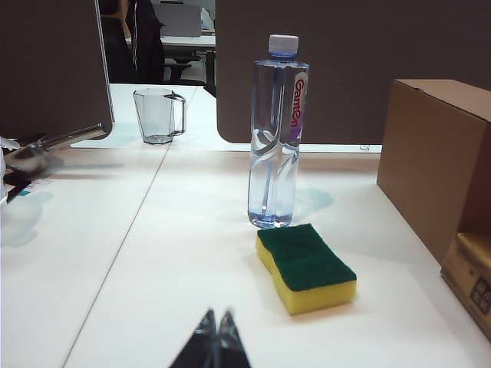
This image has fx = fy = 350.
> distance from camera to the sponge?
32.9cm.
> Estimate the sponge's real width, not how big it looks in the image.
7.0cm.
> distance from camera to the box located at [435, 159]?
41.0cm.
